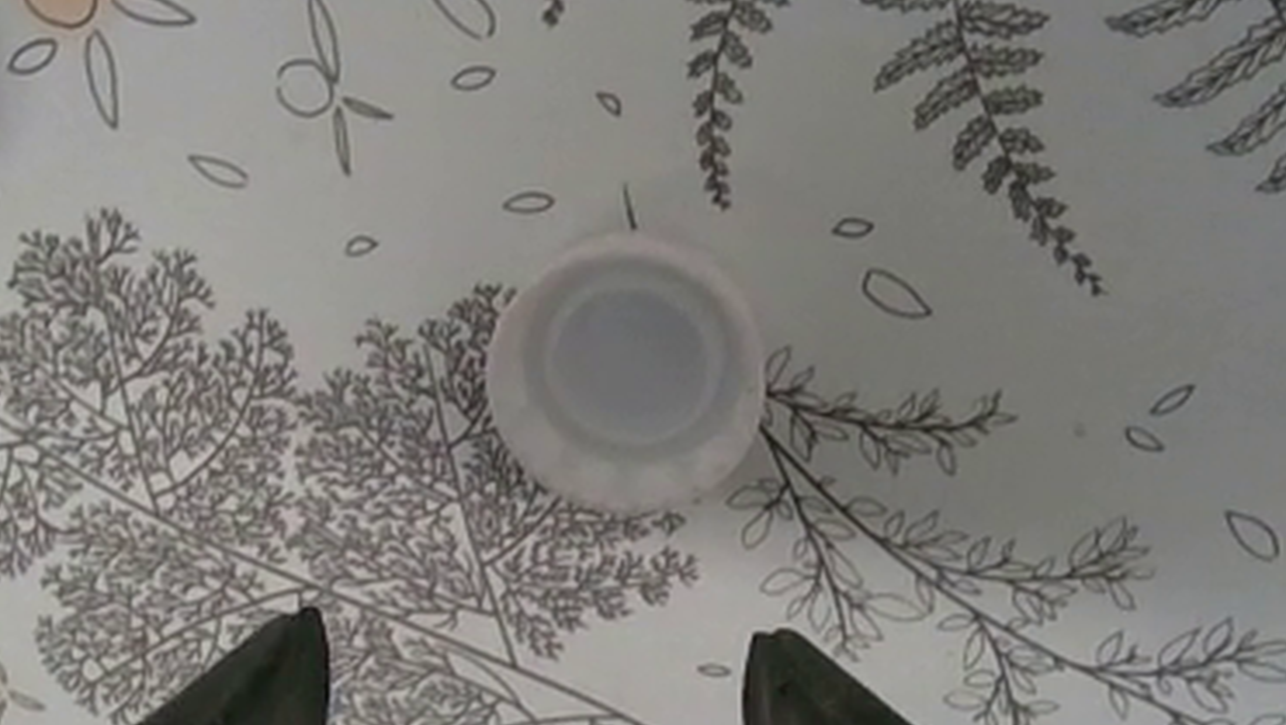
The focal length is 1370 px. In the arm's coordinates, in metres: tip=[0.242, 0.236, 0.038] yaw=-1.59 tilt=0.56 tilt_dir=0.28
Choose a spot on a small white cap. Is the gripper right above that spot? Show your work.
Small white cap: at (625, 359)
Spot straight below the gripper: (578, 554)
Gap right in the image ≈ 0.005 m
Gap up in the image ≈ 0.026 m
Image right, in the arm's axes = (cos(yaw), sin(yaw)) = (cos(-1.59), sin(-1.59)) = (-0.019, -1.000)
Image up, in the arm's axes = (-sin(yaw), cos(yaw)) = (1.000, -0.019)
Move = gap right · image right + gap up · image up = 0.005 · (-0.019, -1.000) + 0.026 · (1.000, -0.019) = (0.026, -0.005) m
Goal = tip + move = (0.242, 0.236) + (0.026, -0.005) = (0.268, 0.231) m
Length of the move = √(0.026² + (-0.005)²) = 0.026 m
Lined up (within 0.02 m)? 0.026 ≥ 0.02, so no
